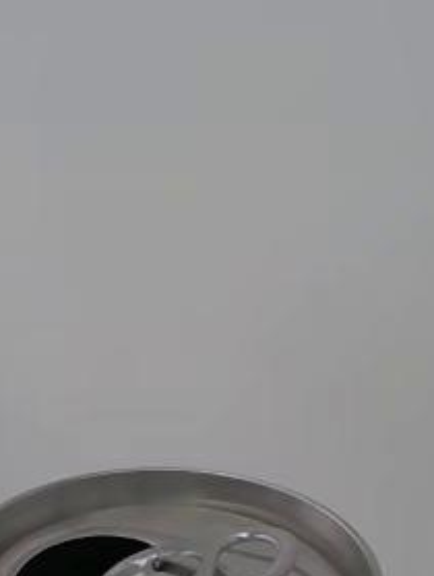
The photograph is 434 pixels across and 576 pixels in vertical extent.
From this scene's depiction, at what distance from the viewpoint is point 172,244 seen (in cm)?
40.5

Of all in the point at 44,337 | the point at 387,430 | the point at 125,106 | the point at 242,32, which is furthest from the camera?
the point at 44,337

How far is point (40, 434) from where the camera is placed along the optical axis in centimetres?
46.8

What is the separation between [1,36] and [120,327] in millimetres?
175

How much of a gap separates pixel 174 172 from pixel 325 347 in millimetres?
114

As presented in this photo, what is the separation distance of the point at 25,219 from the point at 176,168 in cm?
10.5

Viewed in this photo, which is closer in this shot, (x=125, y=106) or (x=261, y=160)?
(x=261, y=160)

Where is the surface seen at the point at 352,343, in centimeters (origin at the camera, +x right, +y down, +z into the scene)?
(5.8, 2.5, 35.8)

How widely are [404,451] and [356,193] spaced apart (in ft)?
0.367

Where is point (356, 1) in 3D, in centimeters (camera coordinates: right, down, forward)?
(5.6, -11.6, 35.2)

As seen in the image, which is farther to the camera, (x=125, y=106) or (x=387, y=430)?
(x=125, y=106)

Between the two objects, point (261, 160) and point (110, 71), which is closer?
point (261, 160)

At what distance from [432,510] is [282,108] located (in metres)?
0.187

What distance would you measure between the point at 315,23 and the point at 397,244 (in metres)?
0.101

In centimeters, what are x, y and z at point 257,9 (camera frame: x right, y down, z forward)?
(1.7, -12.1, 37.6)

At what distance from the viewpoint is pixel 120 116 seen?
41.6cm

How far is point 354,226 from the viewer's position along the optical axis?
353 millimetres

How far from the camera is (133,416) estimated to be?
0.428 m

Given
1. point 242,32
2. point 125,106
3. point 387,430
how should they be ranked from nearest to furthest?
point 387,430 < point 242,32 < point 125,106

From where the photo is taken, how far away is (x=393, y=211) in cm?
34.5

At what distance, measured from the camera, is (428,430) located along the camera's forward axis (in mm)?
343

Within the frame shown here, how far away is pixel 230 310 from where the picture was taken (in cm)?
38.9

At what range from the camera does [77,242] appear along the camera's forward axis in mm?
437
